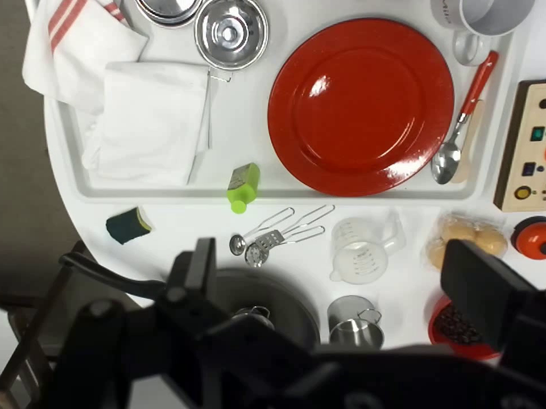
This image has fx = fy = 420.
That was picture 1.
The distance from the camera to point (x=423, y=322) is 80.4 cm.
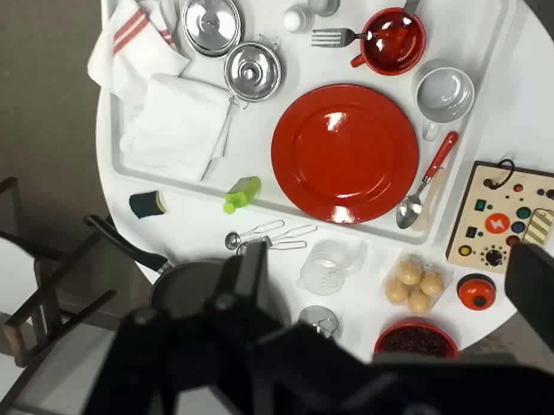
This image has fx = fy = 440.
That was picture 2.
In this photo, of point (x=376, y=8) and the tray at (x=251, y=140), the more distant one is the tray at (x=251, y=140).
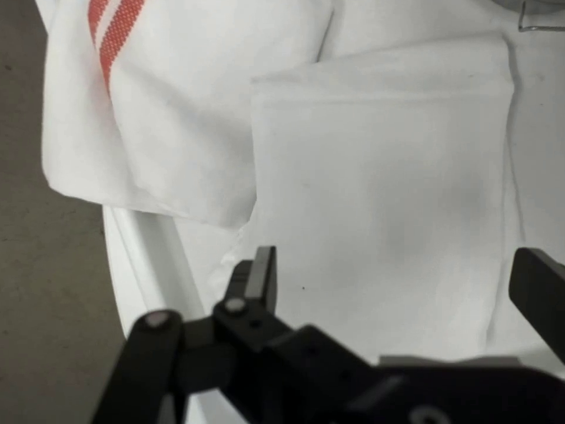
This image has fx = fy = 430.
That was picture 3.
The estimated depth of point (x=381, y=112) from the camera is 22.1 cm.
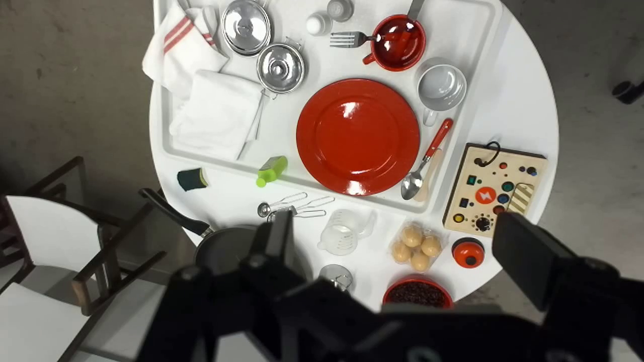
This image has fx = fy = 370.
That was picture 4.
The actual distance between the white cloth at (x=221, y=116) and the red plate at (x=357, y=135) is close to 29.4 cm.
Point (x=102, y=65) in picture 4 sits 161.8 cm from the camera.
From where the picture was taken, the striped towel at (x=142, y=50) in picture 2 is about 74.9 cm away.
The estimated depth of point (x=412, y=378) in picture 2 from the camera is 8.8 cm.
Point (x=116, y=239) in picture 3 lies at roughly 28.8 cm from the camera.
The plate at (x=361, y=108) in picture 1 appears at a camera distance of 60.5 cm.
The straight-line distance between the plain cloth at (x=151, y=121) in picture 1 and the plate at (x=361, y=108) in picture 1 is 30.3 cm.
